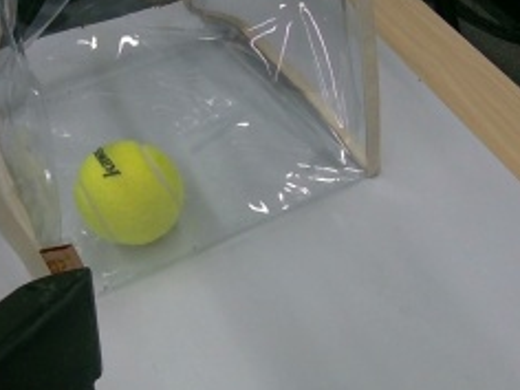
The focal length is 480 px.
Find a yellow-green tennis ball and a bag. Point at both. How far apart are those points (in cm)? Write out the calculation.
Yellow-green tennis ball: pixel (131, 183), depth ≈ 28.1 cm
Bag: pixel (148, 117), depth ≈ 39.4 cm
Offset in the image plane ≈ 7.5 cm
Depth offset = 39.4 - 28.1 = 11.3 cm
Straight-line distance = √(offset in the image plane² + depth offset²) = √(7.5² + 11.3²) = 13.6 cm
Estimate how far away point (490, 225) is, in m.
0.345
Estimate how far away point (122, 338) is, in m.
0.298
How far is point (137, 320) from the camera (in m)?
0.304
